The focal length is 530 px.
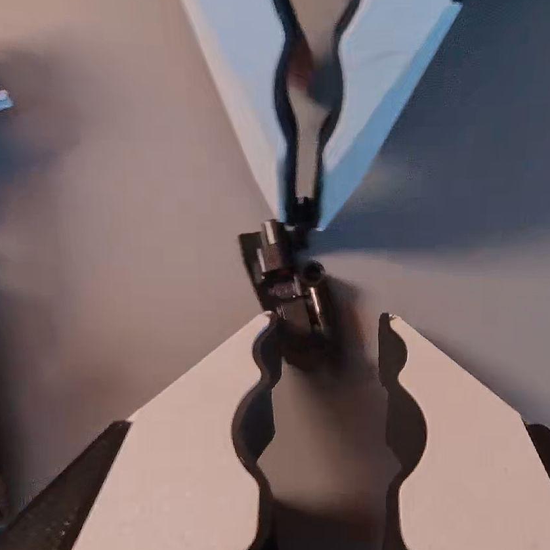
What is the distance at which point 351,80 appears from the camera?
0.13 m

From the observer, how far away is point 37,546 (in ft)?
0.23

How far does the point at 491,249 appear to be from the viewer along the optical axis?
164mm

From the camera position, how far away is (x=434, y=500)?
72 mm

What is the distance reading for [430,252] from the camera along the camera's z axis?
165mm

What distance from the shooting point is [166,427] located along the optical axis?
93 millimetres

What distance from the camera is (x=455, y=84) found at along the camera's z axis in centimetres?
18.7

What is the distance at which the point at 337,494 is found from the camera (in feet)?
0.45

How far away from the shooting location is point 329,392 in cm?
15.0
